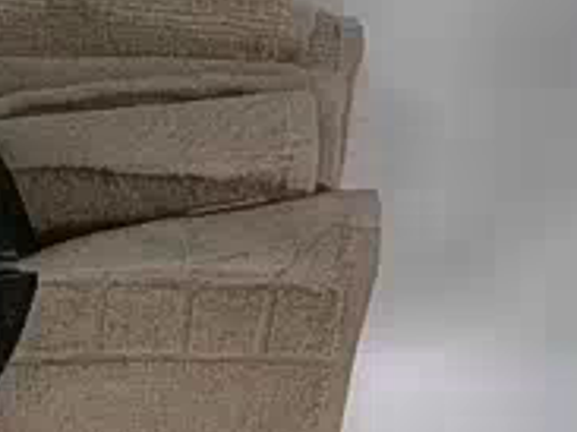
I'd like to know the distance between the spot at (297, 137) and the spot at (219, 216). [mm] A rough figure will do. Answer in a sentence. It comes to 37mm.
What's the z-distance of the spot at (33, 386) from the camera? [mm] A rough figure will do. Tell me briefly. 231mm or so.
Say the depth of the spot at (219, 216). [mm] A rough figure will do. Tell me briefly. Depth: 230mm.
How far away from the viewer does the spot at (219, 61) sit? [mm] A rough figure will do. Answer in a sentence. The spot at (219, 61) sits about 223mm away.
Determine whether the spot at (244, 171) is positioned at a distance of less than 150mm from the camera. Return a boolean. False
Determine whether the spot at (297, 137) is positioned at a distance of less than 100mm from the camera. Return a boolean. False
